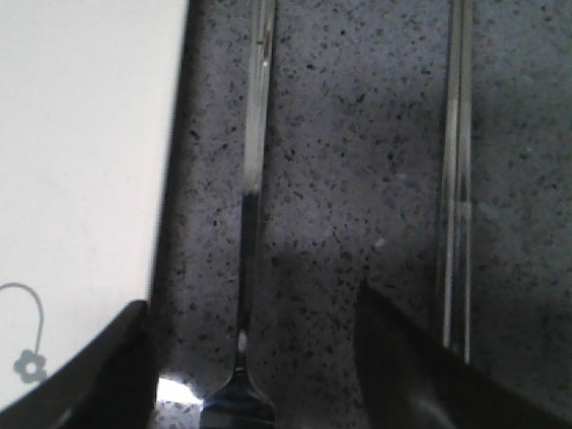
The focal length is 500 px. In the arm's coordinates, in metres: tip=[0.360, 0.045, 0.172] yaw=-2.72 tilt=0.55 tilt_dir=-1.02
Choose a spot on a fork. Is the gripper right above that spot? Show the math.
Fork: at (237, 417)
Spot straight below the gripper: (269, 317)
Error right in the picture ≈ -0.009 m
Error up in the picture ≈ -0.028 m
Picture right, in the arm's axes = (cos(yaw), sin(yaw)) = (cos(-2.72), sin(-2.72)) = (-0.912, -0.409)
Picture up, in the arm's axes = (-sin(yaw), cos(yaw)) = (0.409, -0.912)
Move = error right · picture right + error up · picture up = -0.009 · (-0.912, -0.409) + (-0.028) · (0.409, -0.912) = (-0.003, 0.029) m
New position = tip + move = (0.360, 0.045) + (-0.003, 0.029) = (0.357, 0.074) m
Length of the move = √((-0.003)² + 0.029²) = 0.029 m
Lined up (within 0.02 m)? 0.029 ≥ 0.02, so no
